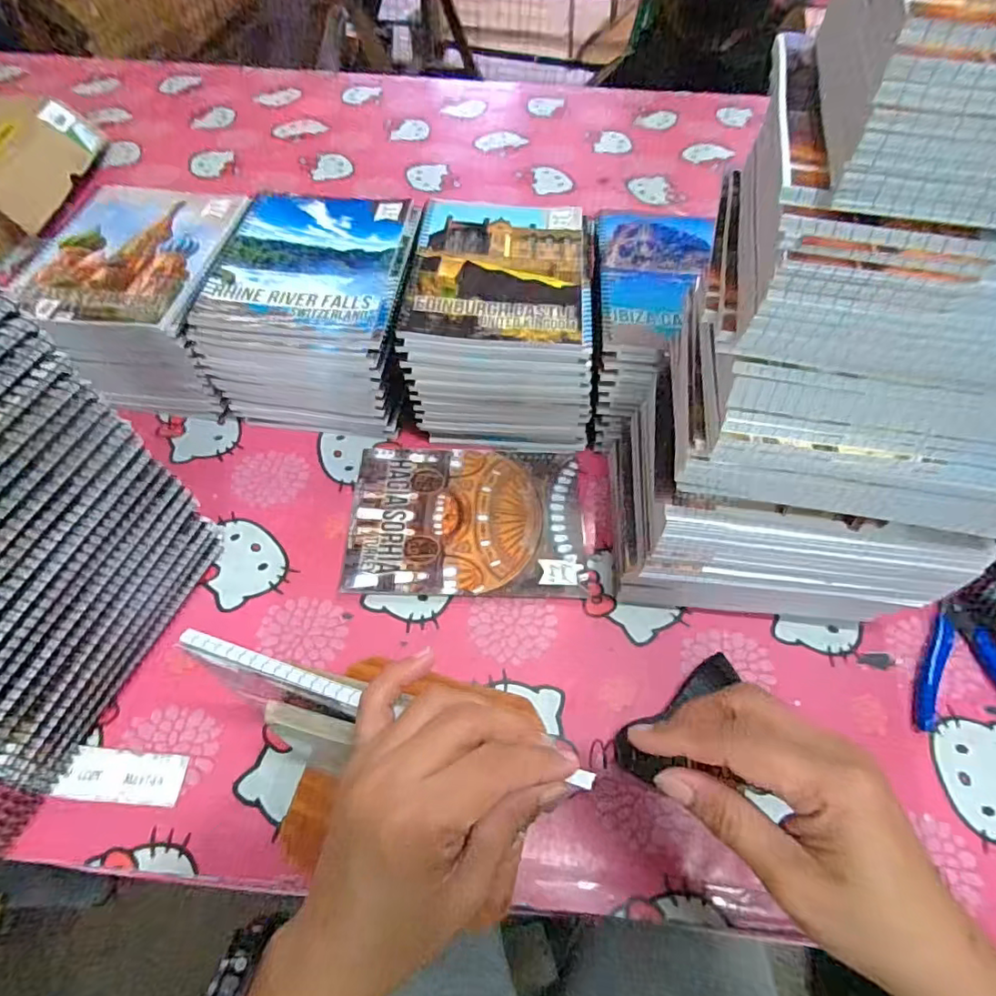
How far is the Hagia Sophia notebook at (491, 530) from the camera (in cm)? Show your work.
Edges: (350, 518), (608, 532)
True size ≈ 22.3 cm
Size in pixels = √((608 - 350)² + (532 - 518)²) = 258 px
Focal length ≈ 560 px
Depth = focal length × true size / size in pixels = 560 × 22.3 / 258 = 48.4 cm
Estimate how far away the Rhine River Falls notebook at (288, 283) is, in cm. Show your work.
Edges: (208, 275), (404, 275)
True size ≈ 17.4 cm
Size in pixels = 404 - 208 = 196 px
Depth = focal length × true size / size in pixels = 560 × 17.4 / 196 = 49.7 cm
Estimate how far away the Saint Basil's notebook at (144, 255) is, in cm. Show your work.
Edges: (13, 294), (247, 200)
True size ≈ 22.3 cm
Size in pixels = √((247 - 13)² + (294 - 200)²) = 252 px
Depth = focal length × true size / size in pixels = 560 × 22.3 / 252 = 49.6 cm
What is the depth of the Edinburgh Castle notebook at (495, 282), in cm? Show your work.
Edges: (409, 277), (586, 276)
True size ≈ 15.6 cm
Size in pixels = √((586 - 409)² + (277 - 276)²) = 177 px
Depth = focal length × true size / size in pixels = 560 × 15.6 / 177 = 49.4 cm
